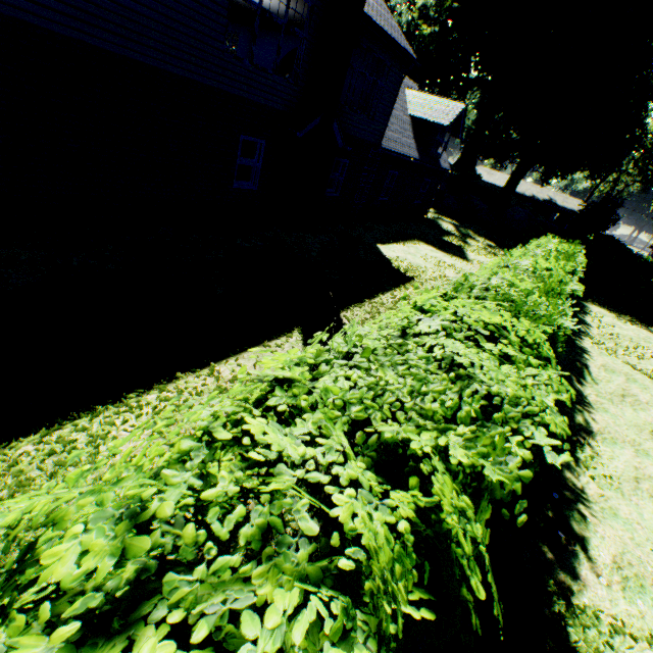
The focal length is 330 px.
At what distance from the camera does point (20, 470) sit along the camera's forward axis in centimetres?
336

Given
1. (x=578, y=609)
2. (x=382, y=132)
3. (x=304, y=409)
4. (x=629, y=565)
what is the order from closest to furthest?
1. (x=304, y=409)
2. (x=578, y=609)
3. (x=629, y=565)
4. (x=382, y=132)

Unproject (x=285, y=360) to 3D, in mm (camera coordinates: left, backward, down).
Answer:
(326, -2572, 269)

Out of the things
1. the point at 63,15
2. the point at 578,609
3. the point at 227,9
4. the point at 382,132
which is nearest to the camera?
the point at 578,609

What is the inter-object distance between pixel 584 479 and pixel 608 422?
2816 millimetres

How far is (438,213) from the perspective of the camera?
2962 cm

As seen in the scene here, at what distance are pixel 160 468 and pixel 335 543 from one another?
1.18 m

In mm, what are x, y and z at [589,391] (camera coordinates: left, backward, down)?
(-7475, -9289, 1843)

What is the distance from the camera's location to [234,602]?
132 centimetres

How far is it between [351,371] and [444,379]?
74cm

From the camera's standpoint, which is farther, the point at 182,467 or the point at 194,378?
the point at 194,378

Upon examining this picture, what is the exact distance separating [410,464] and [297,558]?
1023mm

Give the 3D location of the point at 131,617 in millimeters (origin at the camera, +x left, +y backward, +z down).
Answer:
(743, -1242, 1108)

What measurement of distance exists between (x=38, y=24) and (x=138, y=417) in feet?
24.5

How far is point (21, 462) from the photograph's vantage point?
3.43 meters

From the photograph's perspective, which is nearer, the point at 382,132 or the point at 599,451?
the point at 599,451

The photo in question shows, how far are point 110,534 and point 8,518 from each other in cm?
87

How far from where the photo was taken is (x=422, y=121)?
19562 mm

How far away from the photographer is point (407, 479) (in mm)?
2350

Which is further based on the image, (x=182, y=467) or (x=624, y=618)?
(x=624, y=618)

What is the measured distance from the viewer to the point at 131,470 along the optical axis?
1.94 metres

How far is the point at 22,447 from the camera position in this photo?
3.60 metres

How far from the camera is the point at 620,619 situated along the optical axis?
391 cm
